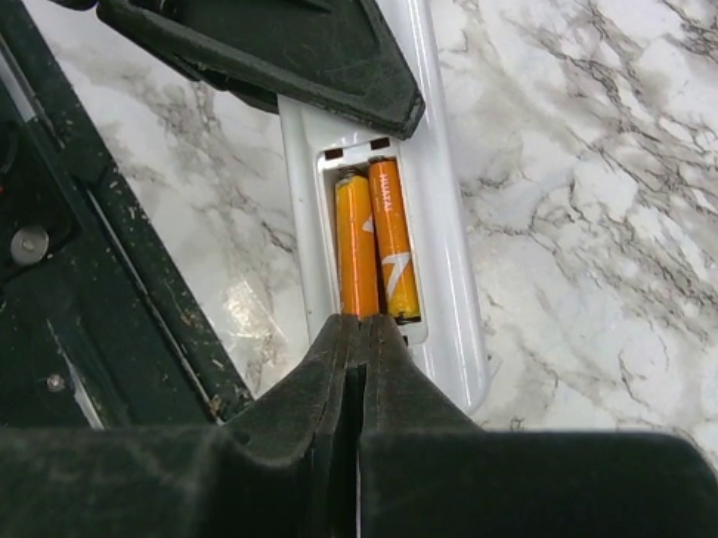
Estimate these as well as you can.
Looking at this photo, would you say the remote control at (446, 235) is nearer to the camera than point (293, 312)?
A) Yes
B) No
-> A)
Looking at this photo, would you say the white remote at (443, 206) is nearer to the camera than point (492, 53)?
A) Yes
B) No
-> A)
Looking at this photo, would you say point (638, 218) is nearer to the camera than point (76, 34)?
A) Yes
B) No
-> A)
Based on this photo, what's the distance between point (458, 104) and the white remote at (443, 206)?
A) 26 cm
B) 6 cm
C) 13 cm
-> A)
Range to point (458, 104)?
A) 39 cm
B) 18 cm
-> A)
Please tell me the depth of point (695, 45) as seen from the camera.
A) 36 cm
B) 19 cm
C) 10 cm
-> A)
How far does the camera sit from point (203, 145)?
A) 73 cm
B) 24 cm
C) 14 cm
D) 42 cm
-> D)
Point (293, 312) to the remote control at (446, 235), how far?
A) 34 cm
B) 24 cm
-> B)
